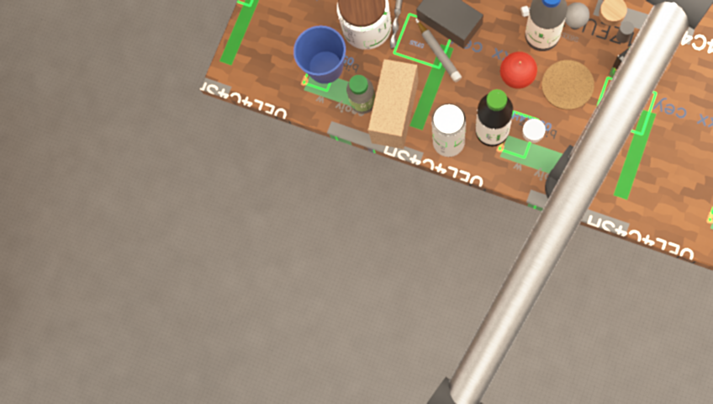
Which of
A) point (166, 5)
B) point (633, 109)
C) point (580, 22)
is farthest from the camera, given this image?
point (166, 5)

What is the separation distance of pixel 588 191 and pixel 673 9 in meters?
0.219

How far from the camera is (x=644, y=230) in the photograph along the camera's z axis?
5.195 ft

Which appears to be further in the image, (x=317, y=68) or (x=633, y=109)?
(x=317, y=68)

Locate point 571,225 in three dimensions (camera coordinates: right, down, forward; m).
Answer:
(0.246, 0.027, 1.117)

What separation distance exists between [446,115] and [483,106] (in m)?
0.059

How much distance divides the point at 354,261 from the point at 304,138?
331mm

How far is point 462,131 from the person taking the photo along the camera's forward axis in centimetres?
152.4

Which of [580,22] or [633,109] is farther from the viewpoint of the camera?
[580,22]

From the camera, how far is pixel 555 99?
1.640 m

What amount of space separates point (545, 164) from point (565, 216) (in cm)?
52.1

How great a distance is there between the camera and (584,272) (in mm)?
2267

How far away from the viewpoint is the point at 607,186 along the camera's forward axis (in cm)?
160.4

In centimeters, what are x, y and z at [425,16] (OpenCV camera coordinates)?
(11.7, -31.6, 166.2)

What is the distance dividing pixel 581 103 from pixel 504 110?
202 millimetres

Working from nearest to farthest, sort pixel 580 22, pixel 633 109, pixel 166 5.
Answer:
pixel 633 109, pixel 580 22, pixel 166 5

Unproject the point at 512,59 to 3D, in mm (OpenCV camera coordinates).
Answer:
(258, -235, 1610)

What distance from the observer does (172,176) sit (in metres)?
2.411

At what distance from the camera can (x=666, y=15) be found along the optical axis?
3.501ft

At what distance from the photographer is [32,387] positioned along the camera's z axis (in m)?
2.330

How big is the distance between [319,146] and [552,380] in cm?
78.4

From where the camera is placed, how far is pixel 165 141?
7.980 feet
